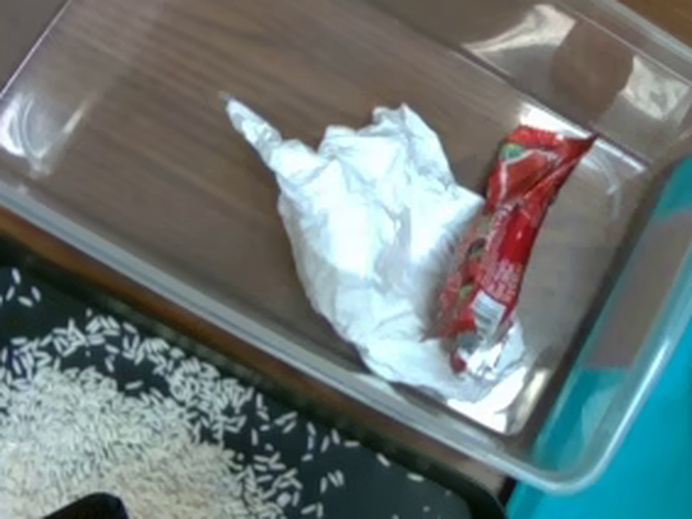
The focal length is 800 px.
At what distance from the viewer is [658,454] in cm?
37.3

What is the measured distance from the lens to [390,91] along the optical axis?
40.4 centimetres

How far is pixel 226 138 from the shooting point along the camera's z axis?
402 mm

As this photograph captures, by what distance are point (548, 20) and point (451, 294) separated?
0.13m

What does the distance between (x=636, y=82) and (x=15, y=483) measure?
1.053 ft

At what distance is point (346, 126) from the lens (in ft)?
1.32

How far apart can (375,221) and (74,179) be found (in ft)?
0.48

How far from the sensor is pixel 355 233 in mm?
345

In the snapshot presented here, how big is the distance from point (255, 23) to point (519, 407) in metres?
0.23

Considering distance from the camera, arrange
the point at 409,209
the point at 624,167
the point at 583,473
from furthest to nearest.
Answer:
the point at 624,167, the point at 409,209, the point at 583,473

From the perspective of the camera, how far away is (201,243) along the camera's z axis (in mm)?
393

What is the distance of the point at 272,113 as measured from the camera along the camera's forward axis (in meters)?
0.40

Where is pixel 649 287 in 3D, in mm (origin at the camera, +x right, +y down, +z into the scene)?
(129, 12, 321)

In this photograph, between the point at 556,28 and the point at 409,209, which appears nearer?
the point at 556,28

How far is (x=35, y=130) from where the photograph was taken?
0.40 metres

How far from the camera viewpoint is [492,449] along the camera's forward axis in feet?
0.96

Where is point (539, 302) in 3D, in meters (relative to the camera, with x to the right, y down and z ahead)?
(0.096, 0.021, 0.387)

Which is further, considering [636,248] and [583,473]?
[636,248]

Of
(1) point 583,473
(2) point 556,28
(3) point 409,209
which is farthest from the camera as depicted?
(3) point 409,209

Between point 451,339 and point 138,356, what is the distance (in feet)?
0.46

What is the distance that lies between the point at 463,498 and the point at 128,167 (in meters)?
0.22

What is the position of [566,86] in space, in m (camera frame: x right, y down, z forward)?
(0.107, -0.084, 0.374)

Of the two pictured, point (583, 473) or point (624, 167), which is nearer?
point (583, 473)
